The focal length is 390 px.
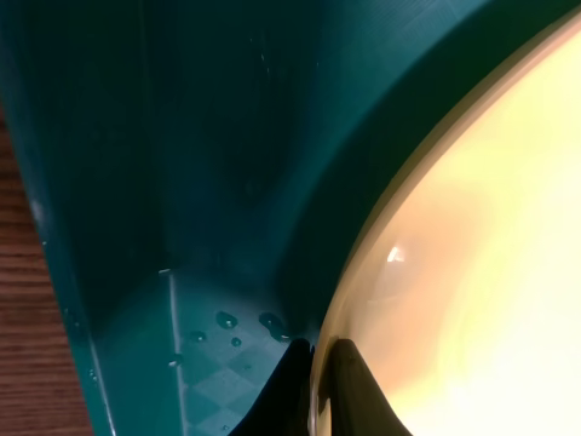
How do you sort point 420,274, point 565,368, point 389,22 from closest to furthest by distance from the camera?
point 389,22
point 420,274
point 565,368

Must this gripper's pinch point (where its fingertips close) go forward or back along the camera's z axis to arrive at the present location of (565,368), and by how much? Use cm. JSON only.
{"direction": "forward", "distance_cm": 2.0}

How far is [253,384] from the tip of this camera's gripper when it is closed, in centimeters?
2.5

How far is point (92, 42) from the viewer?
6.7cm

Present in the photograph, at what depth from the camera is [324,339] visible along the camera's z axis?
100 millimetres

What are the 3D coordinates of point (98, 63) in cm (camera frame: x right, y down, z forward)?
(-3.2, -2.6, 6.9)

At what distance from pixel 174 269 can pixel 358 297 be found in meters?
0.044

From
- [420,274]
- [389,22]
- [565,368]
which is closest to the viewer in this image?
[389,22]

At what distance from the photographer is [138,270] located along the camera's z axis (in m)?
0.090

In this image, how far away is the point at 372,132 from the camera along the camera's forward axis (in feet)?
0.254

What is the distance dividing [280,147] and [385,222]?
2.9cm

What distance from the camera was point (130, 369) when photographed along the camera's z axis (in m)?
0.106

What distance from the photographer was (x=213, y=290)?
0.093 meters

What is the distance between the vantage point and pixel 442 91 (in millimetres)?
75

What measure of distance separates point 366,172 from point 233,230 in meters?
0.031

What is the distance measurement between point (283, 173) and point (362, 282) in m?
0.034

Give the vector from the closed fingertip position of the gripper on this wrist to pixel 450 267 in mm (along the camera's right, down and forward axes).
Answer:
(33, -22, 0)

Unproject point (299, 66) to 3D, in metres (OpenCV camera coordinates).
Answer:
(0.002, -0.027, 0.071)

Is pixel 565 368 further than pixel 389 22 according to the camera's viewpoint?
Yes

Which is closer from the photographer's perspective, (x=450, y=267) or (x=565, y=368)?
(x=450, y=267)

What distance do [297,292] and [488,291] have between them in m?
0.051

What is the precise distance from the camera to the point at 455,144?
80 mm

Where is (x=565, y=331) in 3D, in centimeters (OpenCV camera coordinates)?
(8.1, 3.3, 10.9)

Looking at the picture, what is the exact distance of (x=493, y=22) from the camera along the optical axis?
6.9 centimetres

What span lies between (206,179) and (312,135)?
2.3 centimetres

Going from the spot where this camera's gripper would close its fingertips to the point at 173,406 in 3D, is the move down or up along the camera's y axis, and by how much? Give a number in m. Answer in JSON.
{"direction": "down", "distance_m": 0.019}
